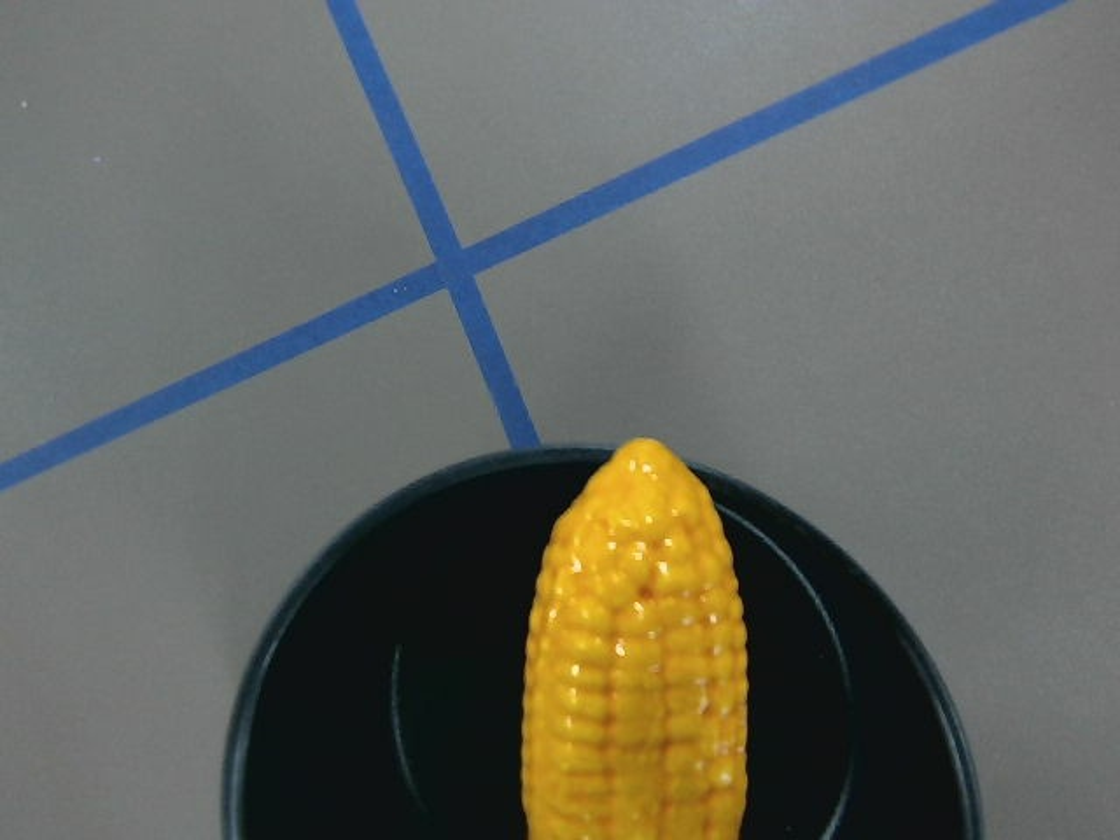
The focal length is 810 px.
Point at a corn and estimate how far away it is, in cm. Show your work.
Pixel: (639, 664)
Opposite edges: (527, 638), (746, 638)
Size in pixels = 746 − 527 = 219 px
Actual size ≈ 4.0 cm
Depth = focal length × actual size / size in pixels = 810 × 4.0 / 219 = 14.8 cm
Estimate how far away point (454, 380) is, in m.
0.278
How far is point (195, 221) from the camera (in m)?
0.296
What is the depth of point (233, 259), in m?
0.293
